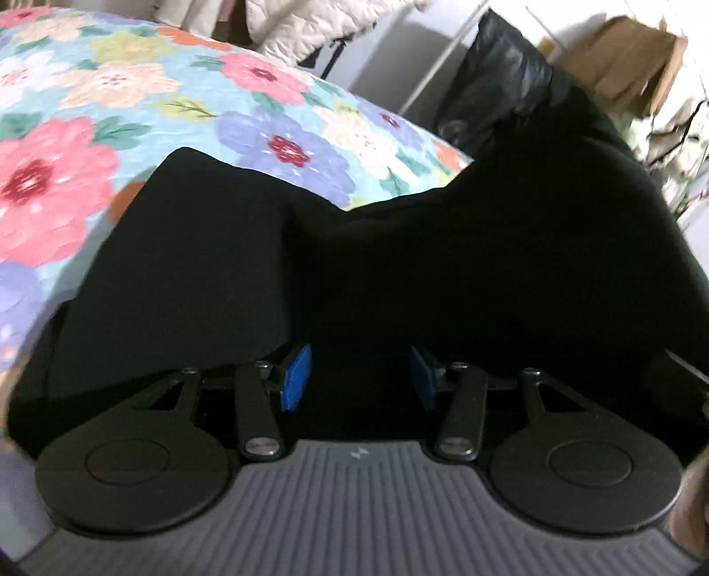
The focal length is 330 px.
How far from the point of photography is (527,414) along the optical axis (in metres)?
0.07

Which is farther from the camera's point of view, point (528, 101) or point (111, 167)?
point (528, 101)

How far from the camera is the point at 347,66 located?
1010 millimetres

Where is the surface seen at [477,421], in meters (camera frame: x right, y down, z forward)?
(0.028, 0.033, 0.068)

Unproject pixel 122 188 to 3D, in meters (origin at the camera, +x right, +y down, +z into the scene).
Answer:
(-0.161, -0.064, 0.177)

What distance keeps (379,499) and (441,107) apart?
3.405 feet

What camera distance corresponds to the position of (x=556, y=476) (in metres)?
0.05

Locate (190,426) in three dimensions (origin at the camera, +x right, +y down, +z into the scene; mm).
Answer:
(-38, 33, 62)

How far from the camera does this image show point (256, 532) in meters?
0.04

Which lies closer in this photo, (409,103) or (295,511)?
(295,511)

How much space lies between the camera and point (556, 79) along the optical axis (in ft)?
2.69

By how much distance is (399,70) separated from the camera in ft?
3.39

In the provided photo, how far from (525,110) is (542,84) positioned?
122mm

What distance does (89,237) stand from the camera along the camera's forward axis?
145 millimetres

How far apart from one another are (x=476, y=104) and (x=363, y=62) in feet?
1.47

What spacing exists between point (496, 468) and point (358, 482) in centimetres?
2.7

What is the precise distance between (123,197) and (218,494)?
0.20m

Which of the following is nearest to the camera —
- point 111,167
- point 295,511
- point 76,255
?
point 295,511

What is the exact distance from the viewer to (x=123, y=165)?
0.612ft

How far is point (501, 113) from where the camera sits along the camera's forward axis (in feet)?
2.90

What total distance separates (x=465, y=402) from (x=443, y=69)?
106.6 centimetres

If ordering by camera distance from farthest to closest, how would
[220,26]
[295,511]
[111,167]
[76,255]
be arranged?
1. [220,26]
2. [111,167]
3. [76,255]
4. [295,511]

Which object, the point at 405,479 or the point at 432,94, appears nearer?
the point at 405,479
